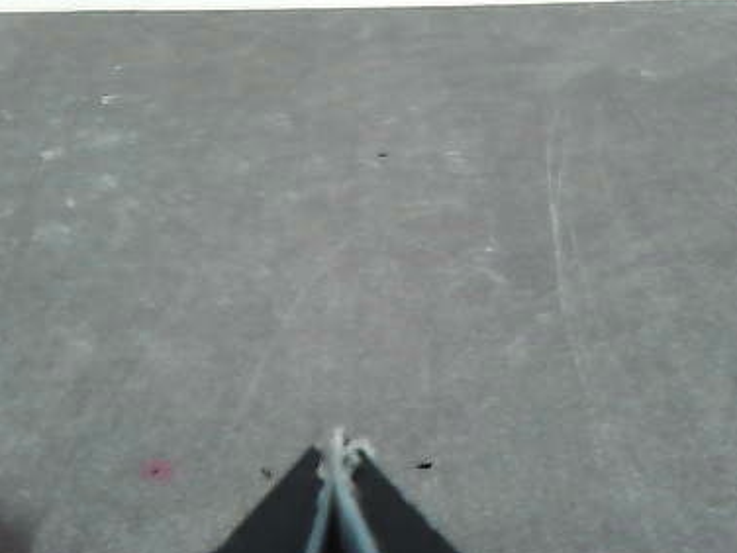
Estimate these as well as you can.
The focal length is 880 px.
**Question:** From the viewpoint of this shot, is the surface at (375, 532) under 0.06 metres away? Answer yes or no.
**Answer:** No

**Question:** From the viewpoint of this shot, is the surface at (502, 287) under 0.2 metres away? Answer yes or no.
**Answer:** No

**Question:** From the viewpoint of this shot, is the surface at (575, 481) under 0.6 metres away? Answer yes or no.
**Answer:** Yes

**Question:** From the viewpoint of this shot, is the surface at (46, 212) under 1 metre away? Answer yes or no.
**Answer:** Yes

